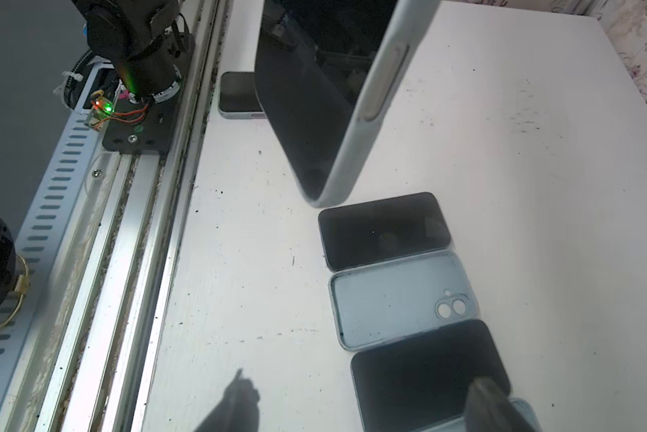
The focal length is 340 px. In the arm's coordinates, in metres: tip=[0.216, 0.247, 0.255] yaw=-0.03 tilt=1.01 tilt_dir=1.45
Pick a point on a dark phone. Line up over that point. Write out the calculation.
Dark phone: pixel (412, 376)
Going straight down, the gripper lands at: (316, 411)
Error right in the picture ≈ 0.089 m
Error up in the picture ≈ 0.027 m
Picture right, in the arm's axes = (cos(yaw), sin(yaw)) = (cos(-0.03), sin(-0.03)) = (1.000, -0.030)
Picture up, in the arm's axes = (-sin(yaw), cos(yaw)) = (0.030, 1.000)
Move = error right × picture right + error up × picture up = 0.089 × (1.000, -0.030) + 0.027 × (0.030, 1.000) = (0.090, 0.024) m
Target = tip + move = (0.216, 0.247) + (0.090, 0.024) = (0.306, 0.271) m
Length of the move = √(0.090² + 0.024²) = 0.093 m
Lined up to begin with (within 0.02 m)? 0.093 ≥ 0.02, so no
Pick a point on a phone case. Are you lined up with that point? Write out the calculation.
Phone case: pixel (402, 297)
Going straight down, the gripper lands at: (316, 411)
Error right in the picture ≈ 0.085 m
Error up in the picture ≈ 0.098 m
Picture right, in the arm's axes = (cos(yaw), sin(yaw)) = (cos(-0.03), sin(-0.03)) = (1.000, -0.030)
Picture up, in the arm's axes = (-sin(yaw), cos(yaw)) = (0.030, 1.000)
Move = error right × picture right + error up × picture up = 0.085 × (1.000, -0.030) + 0.098 × (0.030, 1.000) = (0.088, 0.095) m
Target = tip + move = (0.216, 0.247) + (0.088, 0.095) = (0.304, 0.342) m
Length of the move = √(0.088² + 0.095²) = 0.129 m
Lined up (within 0.02 m)? 0.129 ≥ 0.02, so no
